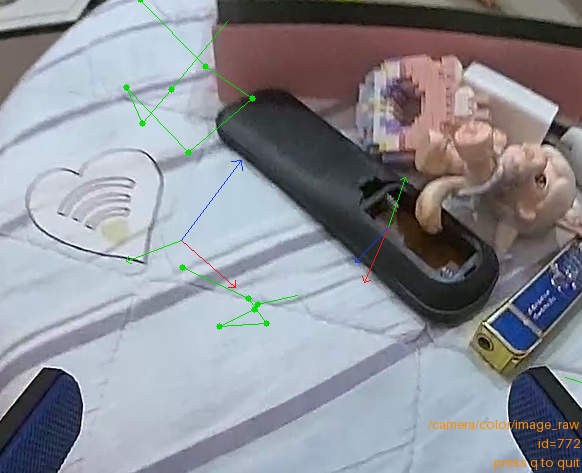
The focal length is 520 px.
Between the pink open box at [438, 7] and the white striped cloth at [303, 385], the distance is 18.0 cm.
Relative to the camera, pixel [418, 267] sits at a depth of 18.7 cm.
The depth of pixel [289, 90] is 26.0 cm.
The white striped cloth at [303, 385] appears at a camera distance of 16.9 cm.
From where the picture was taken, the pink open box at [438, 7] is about 22.3 cm away.
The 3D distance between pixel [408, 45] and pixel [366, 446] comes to 18.3 cm.
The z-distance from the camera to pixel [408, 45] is 23.7 cm.
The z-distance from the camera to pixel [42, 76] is 27.9 cm.
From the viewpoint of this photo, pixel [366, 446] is 15.6 cm away.
